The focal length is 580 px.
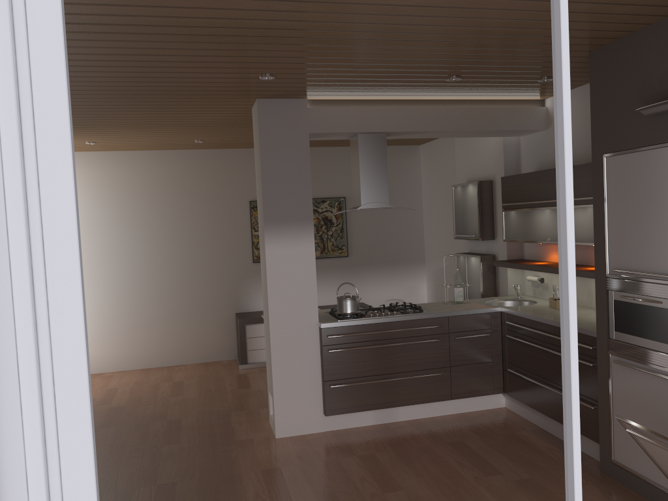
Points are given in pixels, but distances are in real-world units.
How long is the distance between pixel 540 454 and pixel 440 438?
0.75 meters

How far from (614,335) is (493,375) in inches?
61.3

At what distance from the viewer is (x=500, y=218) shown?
570 cm

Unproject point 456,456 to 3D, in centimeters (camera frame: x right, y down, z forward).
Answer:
(87, 147, 413)

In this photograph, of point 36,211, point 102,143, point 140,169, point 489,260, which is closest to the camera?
point 36,211

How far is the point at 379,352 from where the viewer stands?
4744mm

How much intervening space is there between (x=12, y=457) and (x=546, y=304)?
4.67 metres

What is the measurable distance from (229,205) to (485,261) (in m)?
3.33

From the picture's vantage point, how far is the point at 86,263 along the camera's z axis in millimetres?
7009

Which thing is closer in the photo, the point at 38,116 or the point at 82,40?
the point at 38,116

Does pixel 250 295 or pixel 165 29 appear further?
pixel 250 295

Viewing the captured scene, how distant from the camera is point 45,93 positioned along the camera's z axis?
3.42 feet

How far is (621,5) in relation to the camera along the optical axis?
2830 millimetres

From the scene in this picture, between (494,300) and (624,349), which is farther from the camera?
(494,300)

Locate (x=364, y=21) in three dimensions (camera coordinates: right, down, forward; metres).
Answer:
(0.15, -1.14, 2.87)

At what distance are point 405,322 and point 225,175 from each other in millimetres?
3588

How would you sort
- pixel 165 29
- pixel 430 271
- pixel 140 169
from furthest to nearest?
pixel 430 271 > pixel 140 169 > pixel 165 29

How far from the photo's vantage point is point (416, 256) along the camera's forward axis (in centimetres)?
800

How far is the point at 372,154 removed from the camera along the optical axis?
15.8 feet

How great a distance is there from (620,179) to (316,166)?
15.2 feet

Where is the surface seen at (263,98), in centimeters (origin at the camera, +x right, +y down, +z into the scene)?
(-55, -119, 452)

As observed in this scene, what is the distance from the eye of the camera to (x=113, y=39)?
2956 millimetres

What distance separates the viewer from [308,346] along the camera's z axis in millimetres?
4682
